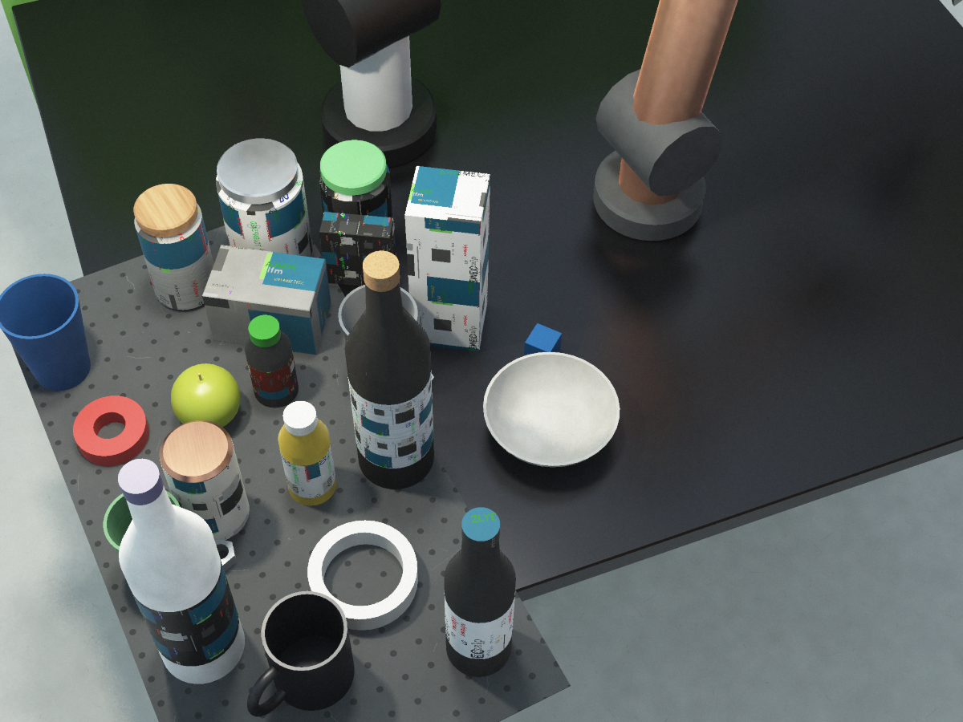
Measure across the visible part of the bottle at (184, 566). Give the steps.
Real size: about 7.2 cm
Edge pixels: (129, 585), (218, 555)
Apparent size = sqrt((218 - 129)^2 + (585 - 555)^2) = 94 px
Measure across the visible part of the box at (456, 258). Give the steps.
Real size: about 7.9 cm
Edge pixels: (407, 258), (488, 259)
Apparent size = sqrt((488 - 407)^2 + (259 - 258)^2) = 81 px
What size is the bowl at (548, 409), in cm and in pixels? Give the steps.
Real size: about 13.6 cm
Edge pixels: (483, 409), (619, 409)
Apparent size = 619 - 483 = 136 px
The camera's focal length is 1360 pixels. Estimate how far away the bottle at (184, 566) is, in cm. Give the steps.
Distance from the camera = focal length * real size / apparent size = 1360 * 7.2 / 94 = 104.2 cm
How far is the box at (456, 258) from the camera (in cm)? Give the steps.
Distance from the camera = focal length * real size / apparent size = 1360 * 7.9 / 81 = 132.6 cm
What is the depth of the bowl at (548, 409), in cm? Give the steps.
Distance from the camera = focal length * real size / apparent size = 1360 * 13.6 / 136 = 136.0 cm
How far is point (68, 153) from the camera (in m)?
1.602
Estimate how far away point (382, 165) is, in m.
1.431
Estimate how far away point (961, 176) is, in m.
1.594
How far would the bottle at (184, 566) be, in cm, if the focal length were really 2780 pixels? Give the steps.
Distance from the camera = focal length * real size / apparent size = 2780 * 7.2 / 94 = 212.9 cm
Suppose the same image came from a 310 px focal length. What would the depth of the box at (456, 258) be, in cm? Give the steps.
Distance from the camera = focal length * real size / apparent size = 310 * 7.9 / 81 = 30.2 cm
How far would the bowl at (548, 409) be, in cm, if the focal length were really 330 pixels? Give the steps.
Distance from the camera = focal length * real size / apparent size = 330 * 13.6 / 136 = 33.0 cm
